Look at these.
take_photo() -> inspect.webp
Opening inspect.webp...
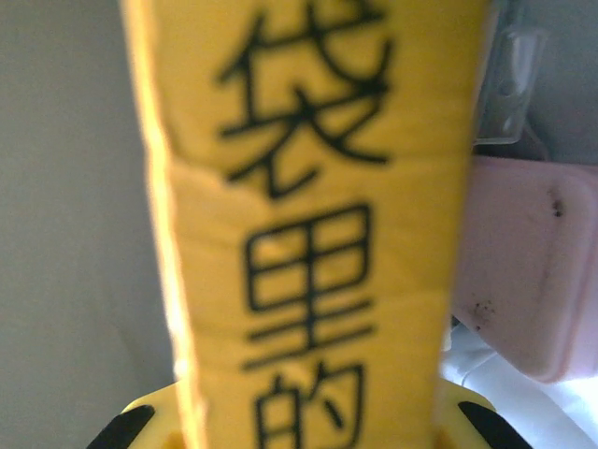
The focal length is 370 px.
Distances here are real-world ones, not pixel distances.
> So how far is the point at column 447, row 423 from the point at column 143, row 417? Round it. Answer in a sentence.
The distance separating the point at column 447, row 423 and the point at column 143, row 417 is roughly 5 centimeters.
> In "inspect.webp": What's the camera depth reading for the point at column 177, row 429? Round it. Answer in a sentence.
The depth of the point at column 177, row 429 is 6 centimeters.
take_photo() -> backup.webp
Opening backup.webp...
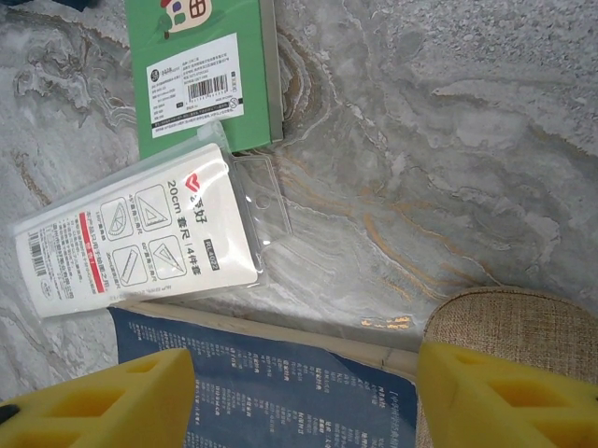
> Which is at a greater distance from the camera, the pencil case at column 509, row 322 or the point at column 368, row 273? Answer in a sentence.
In this photo, of the pencil case at column 509, row 322 and the point at column 368, row 273, the more distant one is the point at column 368, row 273.
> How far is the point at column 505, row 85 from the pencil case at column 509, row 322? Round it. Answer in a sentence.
The pencil case at column 509, row 322 lies at a distance from the point at column 505, row 85 of about 9 centimeters.
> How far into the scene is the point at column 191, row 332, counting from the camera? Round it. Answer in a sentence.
From the viewpoint of this photo, the point at column 191, row 332 is 20 centimeters away.
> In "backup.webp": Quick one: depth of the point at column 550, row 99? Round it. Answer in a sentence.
Relative to the camera, the point at column 550, row 99 sits at a depth of 13 centimeters.
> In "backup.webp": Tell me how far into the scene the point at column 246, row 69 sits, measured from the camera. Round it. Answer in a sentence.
The point at column 246, row 69 is at a depth of 18 centimeters.
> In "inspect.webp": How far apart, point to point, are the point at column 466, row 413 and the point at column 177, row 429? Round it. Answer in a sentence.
The actual distance between the point at column 466, row 413 and the point at column 177, row 429 is close to 5 centimeters.
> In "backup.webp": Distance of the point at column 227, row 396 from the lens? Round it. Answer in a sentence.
The distance between the lens and the point at column 227, row 396 is 19 centimeters.
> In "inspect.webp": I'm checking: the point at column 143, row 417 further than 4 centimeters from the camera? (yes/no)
Yes
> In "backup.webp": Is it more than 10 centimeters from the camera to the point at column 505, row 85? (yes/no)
Yes
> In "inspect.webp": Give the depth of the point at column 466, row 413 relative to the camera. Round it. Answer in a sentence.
In camera coordinates, the point at column 466, row 413 has a depth of 6 centimeters.
